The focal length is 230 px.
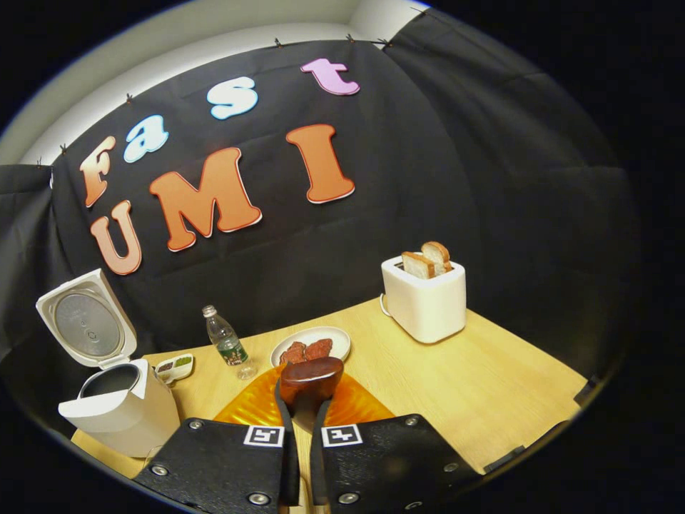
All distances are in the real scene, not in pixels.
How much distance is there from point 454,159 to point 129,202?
1.282m

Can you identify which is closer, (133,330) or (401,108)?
(133,330)

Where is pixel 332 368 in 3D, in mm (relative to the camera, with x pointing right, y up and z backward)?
(-3, -60, -97)

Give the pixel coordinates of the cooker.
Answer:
(119, 413)

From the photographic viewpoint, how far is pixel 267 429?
0.057 metres

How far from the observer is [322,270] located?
0.759 metres

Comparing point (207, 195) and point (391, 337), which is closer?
point (391, 337)

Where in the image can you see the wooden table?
(484,385)

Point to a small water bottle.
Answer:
(227, 343)

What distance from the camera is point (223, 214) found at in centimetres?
65.3

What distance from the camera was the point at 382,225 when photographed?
0.773 metres

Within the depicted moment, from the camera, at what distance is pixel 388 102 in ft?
2.244

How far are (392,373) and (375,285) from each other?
44.9cm

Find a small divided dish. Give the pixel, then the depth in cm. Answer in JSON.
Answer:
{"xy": [174, 368], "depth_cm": 49.0}

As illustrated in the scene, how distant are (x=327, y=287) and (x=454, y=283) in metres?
0.468

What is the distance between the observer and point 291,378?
0.090m

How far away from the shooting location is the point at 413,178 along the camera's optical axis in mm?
758

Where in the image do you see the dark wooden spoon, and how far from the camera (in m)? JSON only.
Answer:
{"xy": [309, 378], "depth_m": 0.089}

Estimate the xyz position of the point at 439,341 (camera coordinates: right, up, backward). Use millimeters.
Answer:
(216, -200, -432)

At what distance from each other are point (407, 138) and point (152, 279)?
3.727 ft

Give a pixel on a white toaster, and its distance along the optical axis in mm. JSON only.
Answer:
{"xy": [425, 300], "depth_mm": 400}

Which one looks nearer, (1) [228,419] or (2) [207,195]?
(1) [228,419]

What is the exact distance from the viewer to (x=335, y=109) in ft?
2.174
